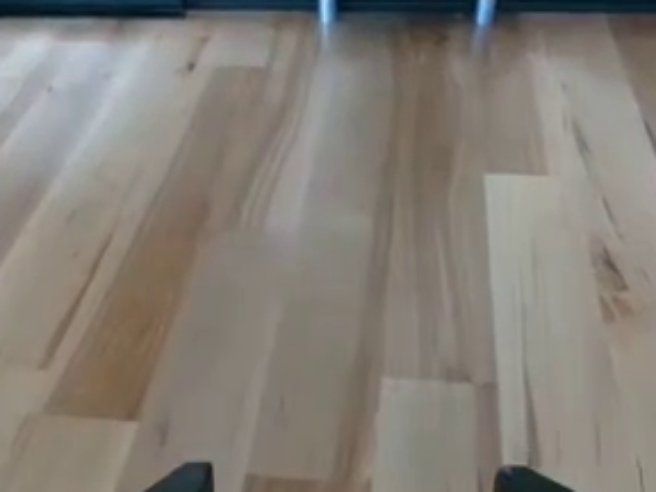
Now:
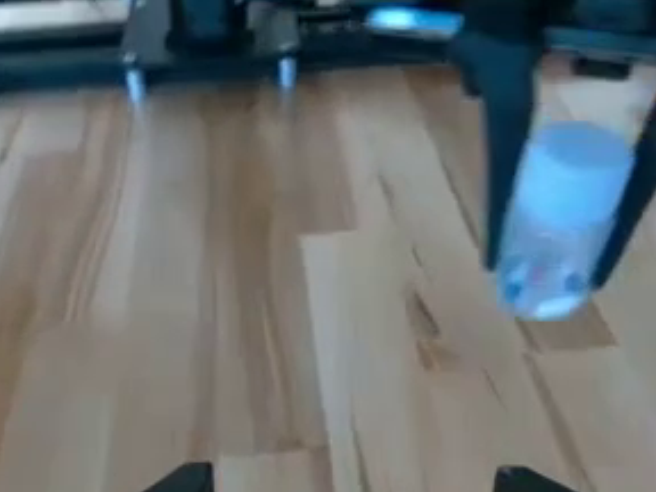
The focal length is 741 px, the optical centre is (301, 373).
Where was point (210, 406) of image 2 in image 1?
[377, 328]
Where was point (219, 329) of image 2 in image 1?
[392, 255]
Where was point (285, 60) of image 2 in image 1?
out of view
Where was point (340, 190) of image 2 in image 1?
[530, 133]
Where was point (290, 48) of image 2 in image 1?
out of view
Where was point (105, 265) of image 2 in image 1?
[282, 180]
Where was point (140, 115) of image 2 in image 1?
[328, 39]
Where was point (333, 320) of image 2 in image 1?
[512, 260]
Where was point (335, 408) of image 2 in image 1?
[507, 348]
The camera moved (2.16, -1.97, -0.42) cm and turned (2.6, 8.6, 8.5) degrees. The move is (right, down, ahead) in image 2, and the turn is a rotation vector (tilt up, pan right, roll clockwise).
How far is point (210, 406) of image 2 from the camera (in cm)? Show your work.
Match in image 1: (377, 328)
Lens distortion: small
Without the rotation = (377, 328) rotated by (-2.6, -8.6, -8.5) degrees = (261, 359)
Shift in x = 261 - 210 = 51 px
Pixels from centre = 261 - 301 = -40 px
Depth = (focal length · move right - pixels from centre · move ahead) / shift = (741 · 2.16 - (-40) · (-0.42)) / 51 = (1600.56 - 16.8) / 51 = 1583.76 / 51 = 31.1 cm
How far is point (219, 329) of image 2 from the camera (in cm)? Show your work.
Match in image 1: (392, 255)
Lens distortion: small
Without the rotation = (392, 255) rotated by (-2.6, -8.6, -8.5) degrees = (265, 286)
Shift in x = 265 - 219 = 46 px
Pixels from centre = 265 - 301 = -36 px
Depth = (focal length · move right - pixels from centre · move ahead) / shift = (741 · 2.16 - (-36) · (-0.42)) / 46 = (1600.56 - 15.12) / 46 = 1585.44 / 46 = 34.5 cm
